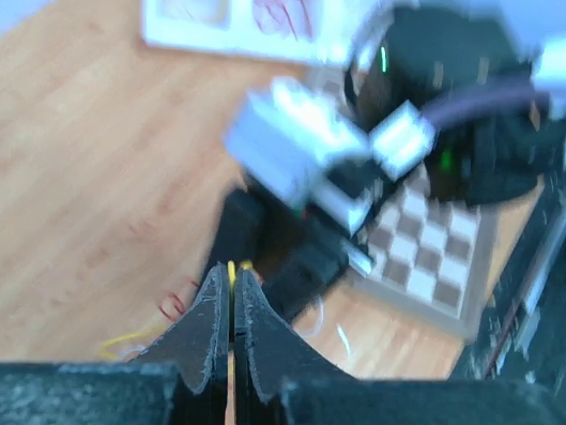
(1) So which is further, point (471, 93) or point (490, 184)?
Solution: point (490, 184)
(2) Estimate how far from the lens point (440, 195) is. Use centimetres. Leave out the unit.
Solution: 31.2
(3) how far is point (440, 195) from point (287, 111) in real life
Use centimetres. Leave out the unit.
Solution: 16.7
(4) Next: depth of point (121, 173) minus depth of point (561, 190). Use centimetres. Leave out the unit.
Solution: -13.2
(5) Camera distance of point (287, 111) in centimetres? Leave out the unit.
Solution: 18.1
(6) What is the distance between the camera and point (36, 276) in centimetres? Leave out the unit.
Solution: 46.1
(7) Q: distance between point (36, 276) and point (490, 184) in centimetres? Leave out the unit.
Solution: 42.7
